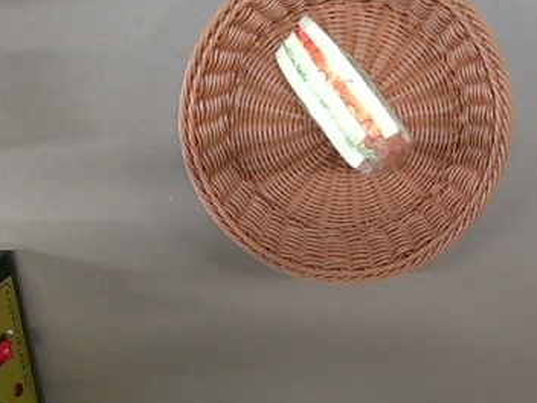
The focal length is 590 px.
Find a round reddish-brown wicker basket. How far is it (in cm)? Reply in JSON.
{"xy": [270, 179], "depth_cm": 57.8}
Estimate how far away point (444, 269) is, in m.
0.631
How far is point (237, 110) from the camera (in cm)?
55.5
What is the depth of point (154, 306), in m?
0.636
